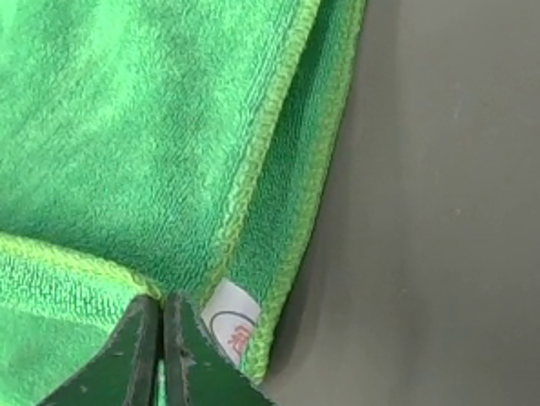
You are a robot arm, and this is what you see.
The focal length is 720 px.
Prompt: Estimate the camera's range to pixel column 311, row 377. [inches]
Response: The depth is 7.7 in.

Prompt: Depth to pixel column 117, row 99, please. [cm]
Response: 22.6 cm, roughly.

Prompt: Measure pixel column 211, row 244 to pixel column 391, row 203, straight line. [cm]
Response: ~4.8 cm

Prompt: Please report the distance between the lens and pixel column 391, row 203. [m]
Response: Maybe 0.192 m.

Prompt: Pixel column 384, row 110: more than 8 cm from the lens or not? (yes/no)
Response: yes

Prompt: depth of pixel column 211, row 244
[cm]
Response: Pixel column 211, row 244 sits about 18.7 cm away.

